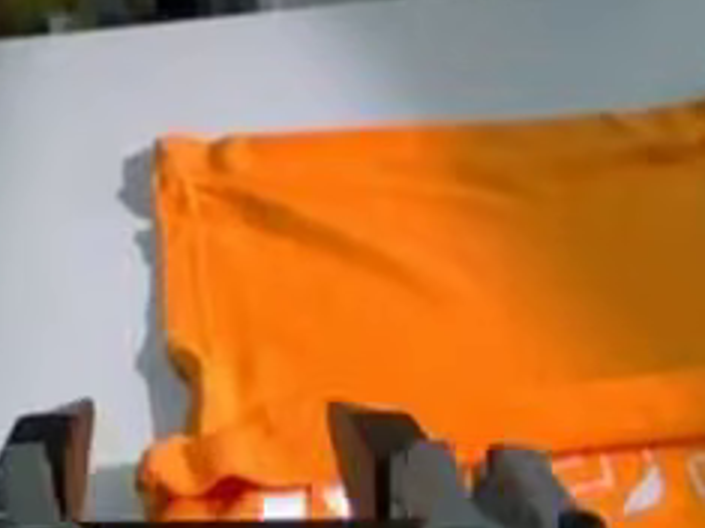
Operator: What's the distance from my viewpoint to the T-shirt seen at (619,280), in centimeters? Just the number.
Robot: 42.1
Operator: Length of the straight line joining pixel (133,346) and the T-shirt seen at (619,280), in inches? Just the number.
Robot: 7.7
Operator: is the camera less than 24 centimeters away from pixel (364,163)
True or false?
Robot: false
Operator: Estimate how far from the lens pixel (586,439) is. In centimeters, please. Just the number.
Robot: 33.3
